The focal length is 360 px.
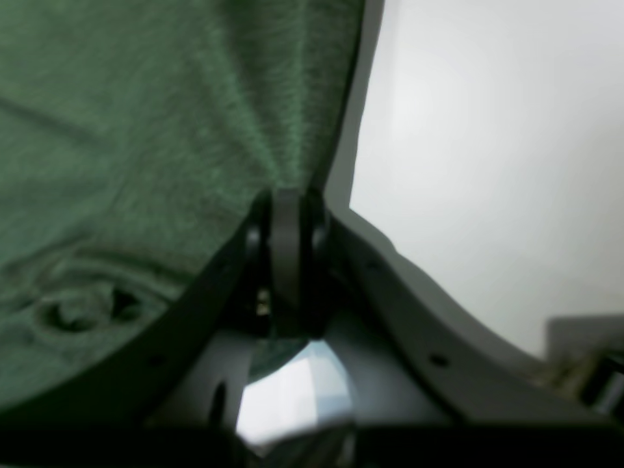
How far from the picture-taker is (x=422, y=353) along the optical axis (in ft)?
0.197

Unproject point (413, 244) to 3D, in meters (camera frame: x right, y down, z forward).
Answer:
(0.035, 0.004, 0.123)

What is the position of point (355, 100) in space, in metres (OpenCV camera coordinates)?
(0.015, -0.047, 0.125)

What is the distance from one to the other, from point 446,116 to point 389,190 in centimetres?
3.1

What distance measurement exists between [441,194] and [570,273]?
44mm

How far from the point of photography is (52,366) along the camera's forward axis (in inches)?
5.94

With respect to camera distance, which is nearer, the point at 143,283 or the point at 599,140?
the point at 599,140

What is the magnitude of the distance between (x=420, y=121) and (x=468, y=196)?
3.1 centimetres

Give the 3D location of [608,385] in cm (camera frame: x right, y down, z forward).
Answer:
(8.6, 4.4, 10.1)

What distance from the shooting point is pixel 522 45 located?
0.110 m

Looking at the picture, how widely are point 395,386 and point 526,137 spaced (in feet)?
0.294

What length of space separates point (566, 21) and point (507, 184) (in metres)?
0.051

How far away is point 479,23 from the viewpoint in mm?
115

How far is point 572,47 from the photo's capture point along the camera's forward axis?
0.105 meters

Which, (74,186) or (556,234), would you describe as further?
(74,186)

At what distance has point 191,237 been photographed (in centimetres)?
13.5

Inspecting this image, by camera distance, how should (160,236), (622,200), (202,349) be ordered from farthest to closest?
(160,236) → (622,200) → (202,349)

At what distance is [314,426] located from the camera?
13.4 centimetres

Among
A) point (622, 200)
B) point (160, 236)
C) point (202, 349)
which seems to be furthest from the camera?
point (160, 236)

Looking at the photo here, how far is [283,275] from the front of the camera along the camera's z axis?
3.72 inches

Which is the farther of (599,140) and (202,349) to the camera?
(599,140)

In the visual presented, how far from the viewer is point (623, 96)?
3.87 inches

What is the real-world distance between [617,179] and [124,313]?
0.174 meters
